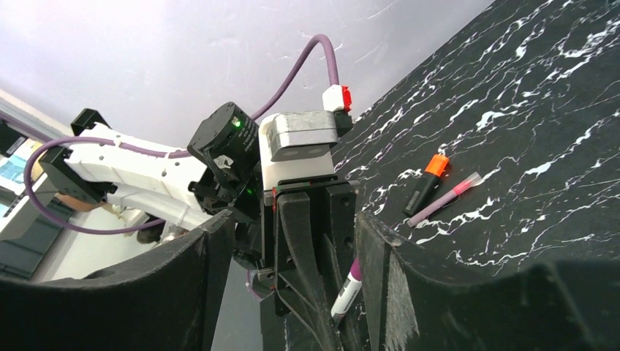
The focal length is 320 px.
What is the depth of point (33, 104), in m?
0.660
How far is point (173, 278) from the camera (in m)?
0.084
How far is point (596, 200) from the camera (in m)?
0.333
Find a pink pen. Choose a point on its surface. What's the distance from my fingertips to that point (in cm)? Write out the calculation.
Where the fingertips would meet: pixel (293, 216), depth ≈ 14.9 cm
Pink pen: pixel (474, 178), depth ≈ 43.8 cm
Forward = object depth − fingertip depth = 43.8 − 14.9 = 28.9 cm
Right of the fingertips ≈ 23.6 cm
Down from the fingertips ≈ -1.8 cm
Distance = √(forward² + right² + down²) = √(28.9² + 23.6² + (-1.8)²) = 37.4 cm
